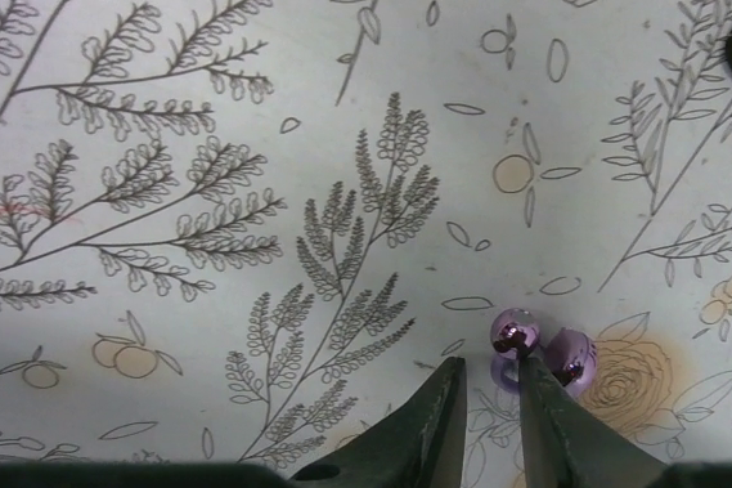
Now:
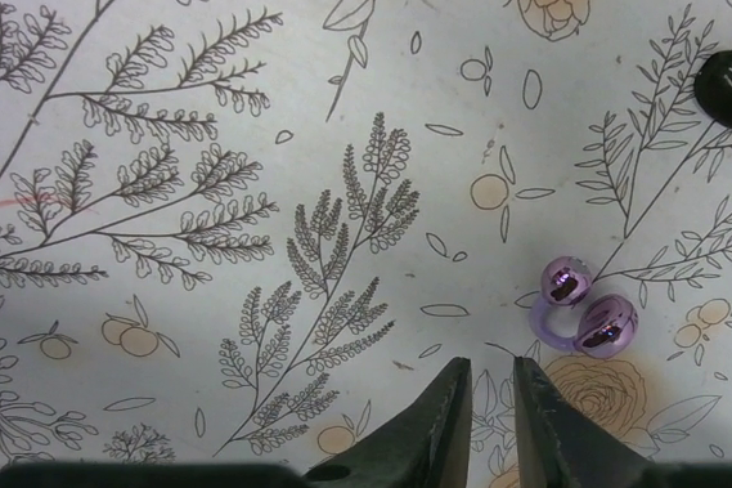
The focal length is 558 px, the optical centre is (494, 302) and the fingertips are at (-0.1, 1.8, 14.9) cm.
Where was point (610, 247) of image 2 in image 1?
[637, 226]
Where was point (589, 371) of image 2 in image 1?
[616, 355]
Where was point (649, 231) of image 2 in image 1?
[676, 206]
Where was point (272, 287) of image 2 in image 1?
[281, 292]
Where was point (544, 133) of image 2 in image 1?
[570, 107]
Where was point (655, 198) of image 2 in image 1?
[683, 172]
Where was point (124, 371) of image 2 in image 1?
[120, 395]
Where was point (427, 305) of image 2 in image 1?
[449, 299]
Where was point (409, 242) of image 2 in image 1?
[429, 233]
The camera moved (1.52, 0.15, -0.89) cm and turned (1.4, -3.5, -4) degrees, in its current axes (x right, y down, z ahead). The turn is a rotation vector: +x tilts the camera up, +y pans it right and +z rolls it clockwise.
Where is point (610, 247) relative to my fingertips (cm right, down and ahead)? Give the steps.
Same point in image 1: (637, 226)
Lens distortion: small
Without the rotation = (637, 226) rotated by (-1.4, 3.5, 4) degrees = (678, 250)
Parallax in x = 678 − 610 = 68 px
Pixels from centre = 678 − 494 = 184 px
Depth = (focal length × move right − pixels from centre × move ahead) / parallax = (558 × 1.52 − 184 × (-0.89)) / 68 = (848.16 − (-163.76)) / 68 = 1011.92 / 68 = 14.9 cm
Right of the camera = (x − centre x) × depth / focal length = (610 − 494) × 14.9 / 558 = 3.1 cm
Down from the camera = (y − centre y) × depth / focal length = (247 − 302) × 14.9 / 558 = -1.5 cm
Offset = (right, down, depth) − fingertips = (3.1, -1.5, 14.9) − (-0.1, 1.8, 14.9) = (3.2, -3.3, 0.0) cm
Between the fingers? no
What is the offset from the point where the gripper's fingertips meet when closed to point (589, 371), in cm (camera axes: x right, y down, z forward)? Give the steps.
Same point in image 1: (616, 355)
Lens distortion: small
Without the rotation = (616, 355) rotated by (-1.4, 3.5, 4) degrees = (648, 379)
Parallax in x = 648 − 589 = 59 px
Pixels from centre = 648 − 494 = 154 px
Depth = (focal length × move right − pixels from centre × move ahead) / parallax = (558 × 1.52 − 154 × (-0.89)) / 59 = (848.16 − (-137.06)) / 59 = 985.22 / 59 = 16.7 cm
Right of the camera = (x − centre x) × depth / focal length = (589 − 494) × 16.7 / 558 = 2.8 cm
Down from the camera = (y − centre y) × depth / focal length = (371 − 302) × 16.7 / 558 = 2.1 cm
Offset = (right, down, depth) − fingertips = (2.8, 2.1, 16.7) − (-0.1, 1.8, 14.9) = (2.9, 0.3, 1.8) cm
Between the fingers? maybe
